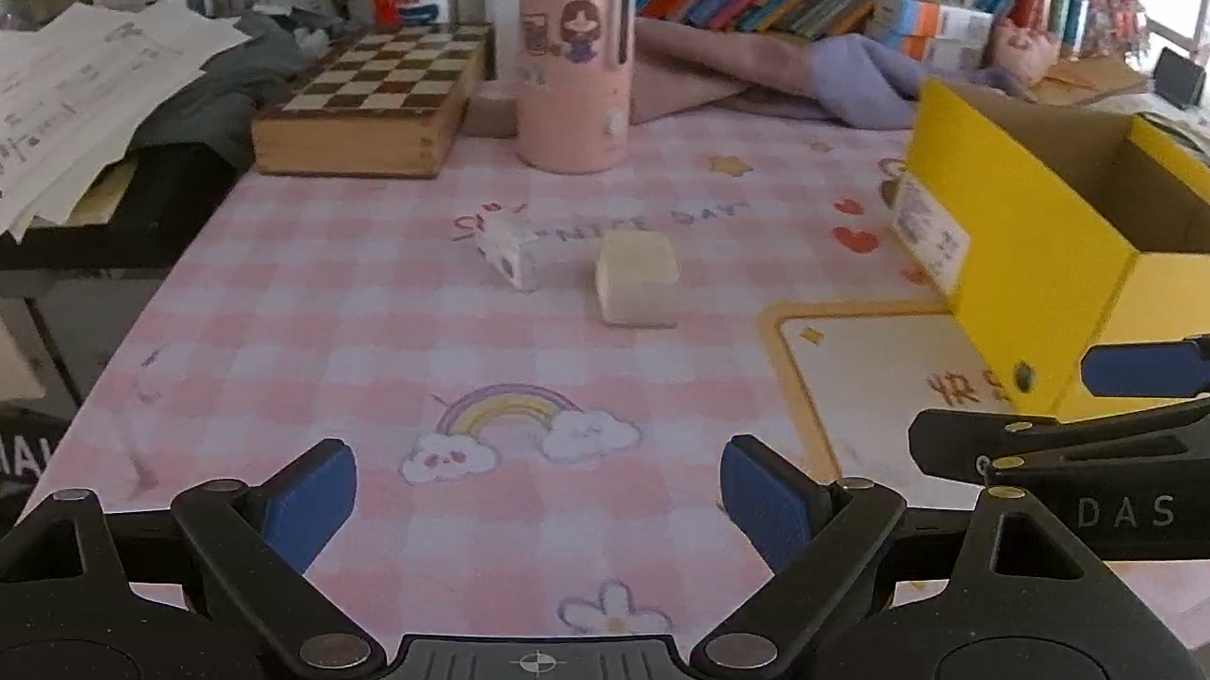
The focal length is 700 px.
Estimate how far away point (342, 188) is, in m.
0.481
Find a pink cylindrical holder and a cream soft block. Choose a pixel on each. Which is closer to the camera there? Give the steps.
Pink cylindrical holder: at (576, 57), depth ≈ 45.0 cm
Cream soft block: at (637, 279), depth ≈ 35.1 cm
Depths: 35.1 < 45.0
Closer to the camera: cream soft block
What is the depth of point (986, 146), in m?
0.332
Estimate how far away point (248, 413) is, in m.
0.302
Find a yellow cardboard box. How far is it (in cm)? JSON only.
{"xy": [1030, 237], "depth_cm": 29.6}
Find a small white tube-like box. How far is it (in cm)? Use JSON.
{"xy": [508, 250], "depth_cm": 38.6}
